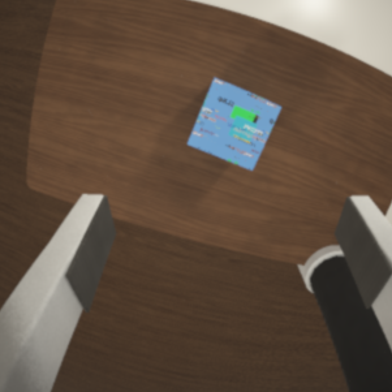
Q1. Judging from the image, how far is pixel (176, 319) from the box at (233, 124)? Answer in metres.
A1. Straight line: 1.49 metres.

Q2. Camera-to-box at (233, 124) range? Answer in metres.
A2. Looks like 0.25 metres.

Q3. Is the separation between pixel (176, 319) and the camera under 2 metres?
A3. Yes

